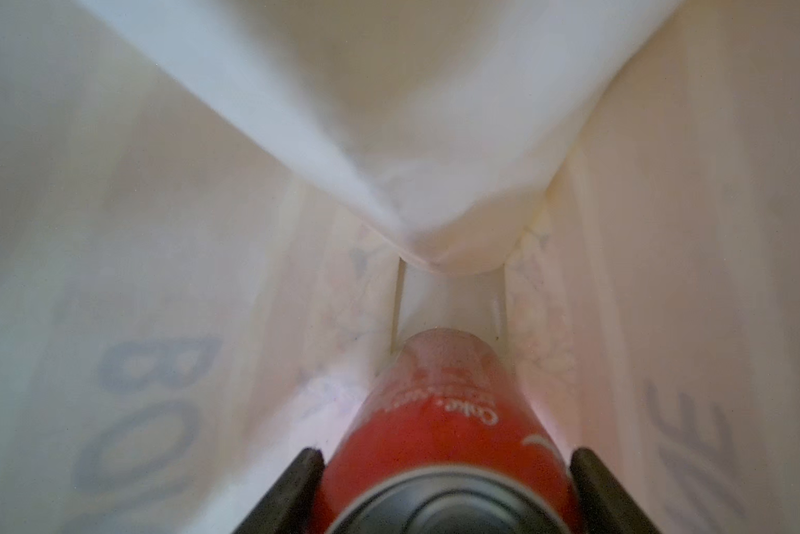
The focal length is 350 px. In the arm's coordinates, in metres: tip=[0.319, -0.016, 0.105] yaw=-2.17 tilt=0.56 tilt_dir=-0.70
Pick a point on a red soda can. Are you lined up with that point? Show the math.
Red soda can: pixel (436, 413)
Going straight down, the gripper lands at: (445, 472)
Offset right in the image ~ -0.003 m
Offset up in the image ~ 0.021 m
Image right, in the arm's axes = (cos(yaw), sin(yaw)) = (cos(-2.17), sin(-2.17)) = (-0.564, -0.826)
Image up, in the arm's axes = (-sin(yaw), cos(yaw)) = (0.826, -0.564)
Move = offset right * image right + offset up * image up = -0.003 * (-0.564, -0.826) + 0.021 * (0.826, -0.564) = (0.019, -0.009) m
New position = tip + move = (0.319, -0.016) + (0.019, -0.009) = (0.338, -0.025) m
Distance to move = sqrt(0.019**2 + (-0.009)**2) = 0.021 m
Lined up (within 0.02 m)? 0.021 >= 0.02, so no
